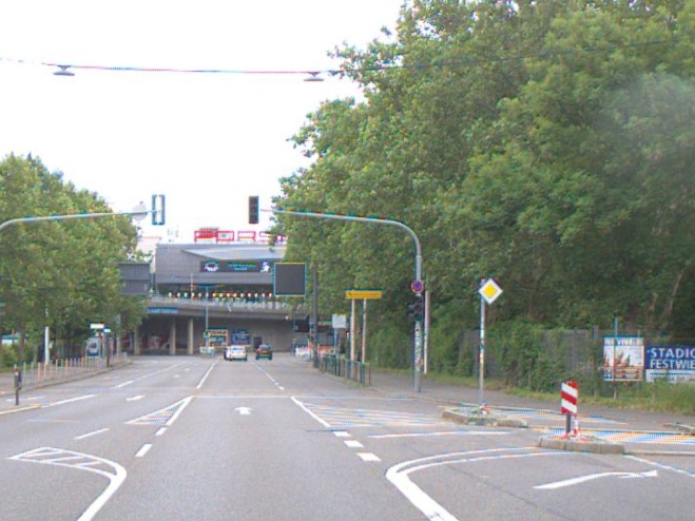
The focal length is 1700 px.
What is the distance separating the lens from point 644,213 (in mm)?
49935

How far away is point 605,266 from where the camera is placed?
4991 cm

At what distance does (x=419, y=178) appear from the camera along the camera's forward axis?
63927 millimetres

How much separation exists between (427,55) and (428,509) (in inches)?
2102

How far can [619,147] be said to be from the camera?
5465 cm

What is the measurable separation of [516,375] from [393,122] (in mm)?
14798

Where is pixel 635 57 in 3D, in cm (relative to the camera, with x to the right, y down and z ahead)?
(798, -534, 4794)

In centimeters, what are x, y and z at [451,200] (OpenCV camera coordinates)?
(378, -206, 6203)

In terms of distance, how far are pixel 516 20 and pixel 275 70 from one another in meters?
27.1

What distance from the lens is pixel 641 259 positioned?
1989 inches

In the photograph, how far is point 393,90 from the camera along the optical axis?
248 feet

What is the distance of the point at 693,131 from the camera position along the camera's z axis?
45.8 meters

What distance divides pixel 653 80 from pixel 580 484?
1087 inches

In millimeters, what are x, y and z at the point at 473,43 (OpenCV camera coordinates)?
(4752, -7844, 65396)

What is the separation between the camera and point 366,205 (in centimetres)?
6838

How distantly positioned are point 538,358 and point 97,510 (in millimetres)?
43755

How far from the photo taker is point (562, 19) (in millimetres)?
60601

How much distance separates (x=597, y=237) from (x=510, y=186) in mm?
3367
